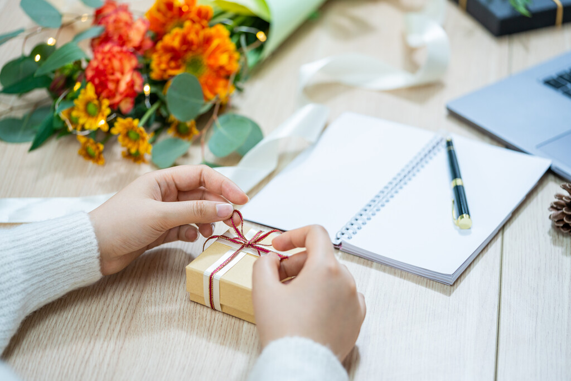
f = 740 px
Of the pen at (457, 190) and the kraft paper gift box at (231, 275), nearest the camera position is the kraft paper gift box.
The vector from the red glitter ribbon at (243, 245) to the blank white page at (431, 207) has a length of 24.6 cm.
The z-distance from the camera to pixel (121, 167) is 100.9 cm.
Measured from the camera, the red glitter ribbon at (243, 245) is 82.8 cm away.
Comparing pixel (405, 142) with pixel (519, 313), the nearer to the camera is pixel (519, 313).
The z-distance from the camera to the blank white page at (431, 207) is 91.1 cm.
